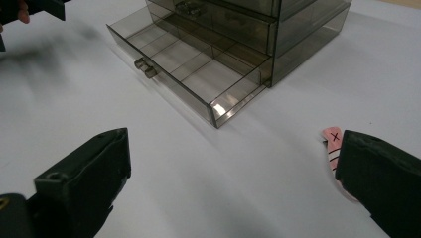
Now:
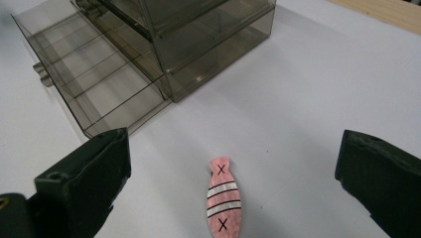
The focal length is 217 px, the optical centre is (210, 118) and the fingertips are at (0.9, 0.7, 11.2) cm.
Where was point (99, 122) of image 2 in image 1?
[214, 102]
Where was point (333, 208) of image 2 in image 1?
out of view
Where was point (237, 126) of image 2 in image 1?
[334, 104]
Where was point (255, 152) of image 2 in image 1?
[359, 124]
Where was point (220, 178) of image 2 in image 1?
[336, 144]
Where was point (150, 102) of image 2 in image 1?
[248, 87]
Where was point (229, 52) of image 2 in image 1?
[307, 46]
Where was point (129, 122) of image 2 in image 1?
[233, 103]
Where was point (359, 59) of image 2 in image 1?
out of view
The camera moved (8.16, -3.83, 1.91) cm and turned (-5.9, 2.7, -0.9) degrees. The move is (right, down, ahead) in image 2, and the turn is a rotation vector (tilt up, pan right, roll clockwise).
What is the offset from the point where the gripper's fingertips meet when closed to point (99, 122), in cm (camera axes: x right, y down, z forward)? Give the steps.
Same point in image 1: (214, 102)
Lens distortion: small
Corrected for the turn = (214, 102) rotated by (5.9, -2.7, 0.9) degrees = (204, 79)
Parallax in x = 204 - 99 = 105 px
Pixels from centre = 204 - 210 = -6 px
Depth = (focal length * move right - pixels from centre * move ahead) / parallax = (217 * 8.16 - (-6) * 1.91) / 105 = (1770.72 - (-11.46)) / 105 = 1782.18 / 105 = 17.0 cm
Right of the camera = (x - centre x) * depth / focal length = (99 - 210) * 17.0 / 217 = -8.7 cm
Down from the camera = (y - centre y) * depth / focal length = (122 - 118) * 17.0 / 217 = 0.3 cm
From the fingertips = (right, down, depth) - fingertips = (-8.7, 0.3, 17.0) - (0.9, 0.7, 11.2) = (-9.6, -0.4, 5.8) cm
Is that point where the fingertips would close? no
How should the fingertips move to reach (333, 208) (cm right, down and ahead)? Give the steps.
Same point in image 1: out of view, so can't triangulate
Depth by eye: about 14.2 cm
Right of the camera = (x - centre x) * depth / focal length = (333 - 210) * 14.2 / 217 = 8.0 cm
Down from the camera = (y - centre y) * depth / focal length = (208 - 118) * 14.2 / 217 = 5.9 cm
From the fingertips = (right, down, depth) - fingertips = (8.0, 5.9, 14.2) - (0.9, 0.7, 11.2) = (7.1, 5.2, 3.0) cm
Is that point where the fingertips would close? no
